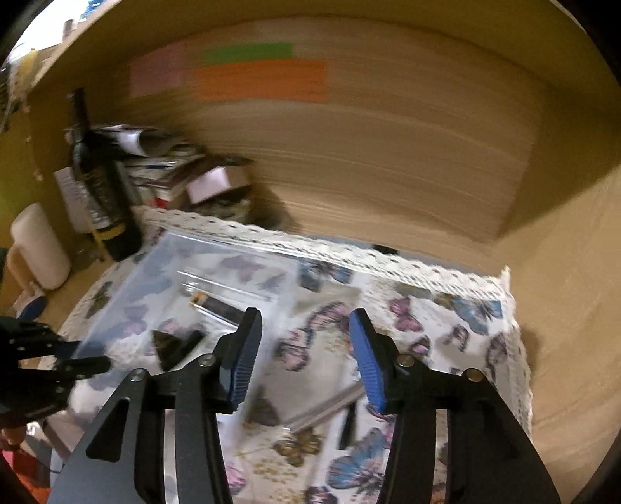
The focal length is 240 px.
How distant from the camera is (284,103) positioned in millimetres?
282

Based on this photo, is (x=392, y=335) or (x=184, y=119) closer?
(x=392, y=335)

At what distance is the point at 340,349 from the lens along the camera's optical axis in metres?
0.24

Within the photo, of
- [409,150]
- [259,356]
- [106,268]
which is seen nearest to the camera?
[259,356]

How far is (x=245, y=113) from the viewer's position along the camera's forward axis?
0.30 meters

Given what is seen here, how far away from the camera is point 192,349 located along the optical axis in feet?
0.69

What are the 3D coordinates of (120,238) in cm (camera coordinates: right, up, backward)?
(-28.8, 3.0, -29.3)

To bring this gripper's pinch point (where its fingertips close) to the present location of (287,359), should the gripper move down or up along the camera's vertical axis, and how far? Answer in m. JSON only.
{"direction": "down", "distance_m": 0.065}

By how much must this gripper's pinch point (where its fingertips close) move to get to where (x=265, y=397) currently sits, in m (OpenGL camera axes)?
(-0.037, -0.093, -0.064)

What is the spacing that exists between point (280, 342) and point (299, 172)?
0.800 ft

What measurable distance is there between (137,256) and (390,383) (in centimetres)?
37.5

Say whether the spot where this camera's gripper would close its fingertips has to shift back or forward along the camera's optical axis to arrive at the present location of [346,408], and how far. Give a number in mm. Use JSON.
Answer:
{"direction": "forward", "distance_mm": 60}

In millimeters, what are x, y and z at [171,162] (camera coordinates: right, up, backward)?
(-185, 132, -278)

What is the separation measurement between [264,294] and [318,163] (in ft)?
0.66

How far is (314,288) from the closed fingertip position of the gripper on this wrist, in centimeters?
16.5

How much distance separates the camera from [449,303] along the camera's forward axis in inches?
10.90

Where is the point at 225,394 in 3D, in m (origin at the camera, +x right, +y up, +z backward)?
(-0.025, -0.043, -0.064)

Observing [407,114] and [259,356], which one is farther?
[407,114]

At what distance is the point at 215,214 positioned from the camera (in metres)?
0.32

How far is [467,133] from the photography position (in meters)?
0.23

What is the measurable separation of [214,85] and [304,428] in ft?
1.47

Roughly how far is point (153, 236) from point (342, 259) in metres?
0.30

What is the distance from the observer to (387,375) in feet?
0.23

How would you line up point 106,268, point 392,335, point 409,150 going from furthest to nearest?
point 106,268
point 409,150
point 392,335

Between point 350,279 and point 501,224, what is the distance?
0.892ft

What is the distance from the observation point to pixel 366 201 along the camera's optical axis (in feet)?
1.15

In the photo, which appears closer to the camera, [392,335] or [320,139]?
[392,335]
